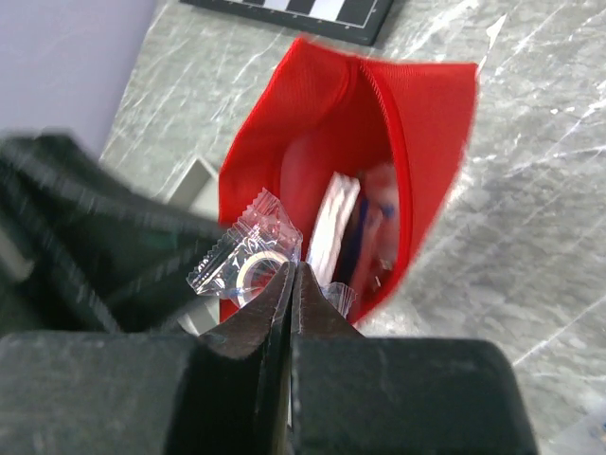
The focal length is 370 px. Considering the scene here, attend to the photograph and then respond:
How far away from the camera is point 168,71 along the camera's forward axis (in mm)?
539

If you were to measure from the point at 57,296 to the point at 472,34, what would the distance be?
36.4 cm

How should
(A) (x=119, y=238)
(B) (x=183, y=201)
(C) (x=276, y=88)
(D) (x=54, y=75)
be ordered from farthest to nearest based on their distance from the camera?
(D) (x=54, y=75) > (B) (x=183, y=201) > (A) (x=119, y=238) > (C) (x=276, y=88)

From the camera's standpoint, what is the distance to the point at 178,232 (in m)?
0.17

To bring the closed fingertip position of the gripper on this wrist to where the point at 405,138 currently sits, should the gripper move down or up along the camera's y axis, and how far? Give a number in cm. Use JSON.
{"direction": "up", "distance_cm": 5.1}

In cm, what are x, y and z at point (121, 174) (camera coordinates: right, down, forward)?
(-28.7, -7.7, 56.5)

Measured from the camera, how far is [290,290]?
111 millimetres

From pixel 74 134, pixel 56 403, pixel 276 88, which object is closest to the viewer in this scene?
pixel 56 403

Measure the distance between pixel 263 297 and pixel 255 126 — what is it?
0.231 ft

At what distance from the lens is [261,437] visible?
0.224ft

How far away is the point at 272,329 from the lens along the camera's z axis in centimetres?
8.2

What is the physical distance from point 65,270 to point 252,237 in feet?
0.25

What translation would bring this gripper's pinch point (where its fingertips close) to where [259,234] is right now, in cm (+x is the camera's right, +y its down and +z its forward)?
(-1.6, -1.5, 0.9)

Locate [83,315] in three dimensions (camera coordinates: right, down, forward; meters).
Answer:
(-0.093, 0.037, 0.152)

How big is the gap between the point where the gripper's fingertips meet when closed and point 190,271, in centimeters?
5.4

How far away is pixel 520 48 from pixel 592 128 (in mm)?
89

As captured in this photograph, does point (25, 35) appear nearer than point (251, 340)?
No

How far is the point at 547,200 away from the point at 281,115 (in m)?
0.24

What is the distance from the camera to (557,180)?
0.28 m

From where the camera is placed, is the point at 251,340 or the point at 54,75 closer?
the point at 251,340

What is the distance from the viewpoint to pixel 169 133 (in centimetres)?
52.1

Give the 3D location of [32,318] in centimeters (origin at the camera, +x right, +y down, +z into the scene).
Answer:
(-10.6, 3.6, 14.1)

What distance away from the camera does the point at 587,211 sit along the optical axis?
10.70 inches

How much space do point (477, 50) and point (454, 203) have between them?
0.14 meters

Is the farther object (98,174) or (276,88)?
(98,174)

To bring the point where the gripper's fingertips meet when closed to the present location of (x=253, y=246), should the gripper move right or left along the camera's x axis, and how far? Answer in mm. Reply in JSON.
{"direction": "left", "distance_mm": 19}

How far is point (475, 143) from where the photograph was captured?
317 millimetres
